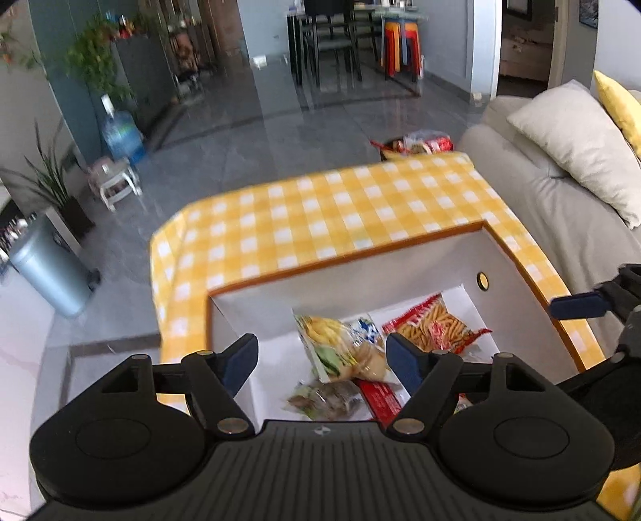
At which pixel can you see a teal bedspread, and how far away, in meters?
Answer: not visible
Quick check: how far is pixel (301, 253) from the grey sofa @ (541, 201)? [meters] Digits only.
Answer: 0.534
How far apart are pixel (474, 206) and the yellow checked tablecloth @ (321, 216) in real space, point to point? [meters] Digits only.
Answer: 0.264
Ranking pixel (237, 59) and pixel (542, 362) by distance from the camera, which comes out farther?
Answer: pixel (237, 59)
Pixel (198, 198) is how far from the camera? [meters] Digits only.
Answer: 1.323
